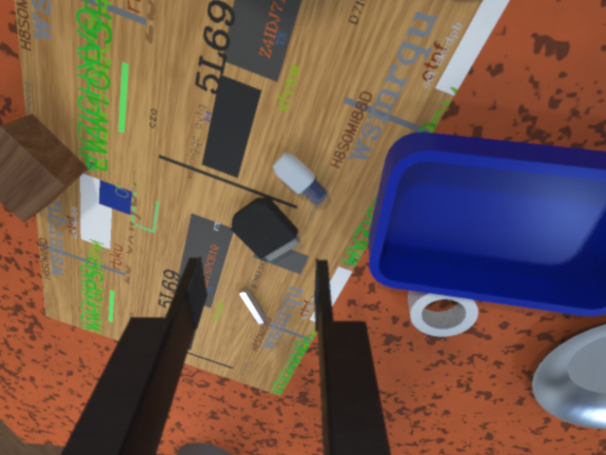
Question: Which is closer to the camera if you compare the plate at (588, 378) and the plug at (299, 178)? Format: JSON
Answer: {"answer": "plug"}

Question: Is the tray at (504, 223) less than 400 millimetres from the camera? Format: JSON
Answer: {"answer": true}

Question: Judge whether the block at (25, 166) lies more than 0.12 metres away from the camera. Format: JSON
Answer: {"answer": true}

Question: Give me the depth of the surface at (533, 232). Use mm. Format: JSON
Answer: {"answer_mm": 254}

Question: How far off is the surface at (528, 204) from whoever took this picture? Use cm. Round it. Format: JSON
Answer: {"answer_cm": 24}

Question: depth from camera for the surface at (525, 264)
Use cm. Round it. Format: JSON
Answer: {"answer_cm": 27}

